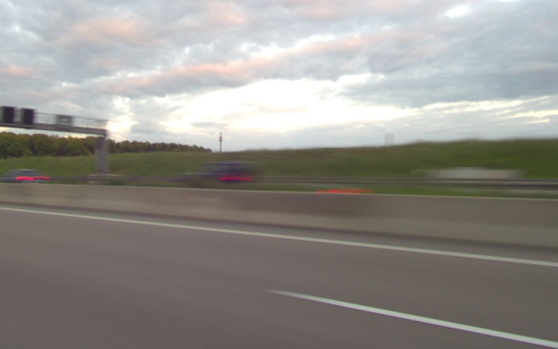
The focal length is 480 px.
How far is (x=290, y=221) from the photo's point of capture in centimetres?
1123

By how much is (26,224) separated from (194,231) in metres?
5.12

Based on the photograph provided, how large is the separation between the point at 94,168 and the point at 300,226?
47.1m

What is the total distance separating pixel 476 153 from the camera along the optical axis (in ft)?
107

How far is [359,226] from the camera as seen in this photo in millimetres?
10378

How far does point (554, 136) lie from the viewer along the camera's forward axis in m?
31.9

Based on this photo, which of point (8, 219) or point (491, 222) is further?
point (8, 219)

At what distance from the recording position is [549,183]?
24.8 metres

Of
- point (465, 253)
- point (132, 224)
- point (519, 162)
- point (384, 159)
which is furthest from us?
point (384, 159)

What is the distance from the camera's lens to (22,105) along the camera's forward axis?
133ft

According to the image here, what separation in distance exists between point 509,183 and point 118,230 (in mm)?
25306

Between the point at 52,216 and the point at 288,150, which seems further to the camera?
the point at 288,150

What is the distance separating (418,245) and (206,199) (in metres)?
5.94

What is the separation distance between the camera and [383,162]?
3476cm

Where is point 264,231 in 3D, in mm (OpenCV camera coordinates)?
(-340, 1232, 10884)

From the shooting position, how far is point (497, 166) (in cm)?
3083

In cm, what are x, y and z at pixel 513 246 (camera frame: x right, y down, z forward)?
(388, 117, 884)

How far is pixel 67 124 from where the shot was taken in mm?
44736

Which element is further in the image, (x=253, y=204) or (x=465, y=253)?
(x=253, y=204)

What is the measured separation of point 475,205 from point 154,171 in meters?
40.9

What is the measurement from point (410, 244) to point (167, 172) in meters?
38.5

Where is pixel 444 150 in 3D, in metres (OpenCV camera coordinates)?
(10.75, -1.53, 34.02)

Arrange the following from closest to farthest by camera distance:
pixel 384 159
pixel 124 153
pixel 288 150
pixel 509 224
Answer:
pixel 509 224, pixel 384 159, pixel 288 150, pixel 124 153
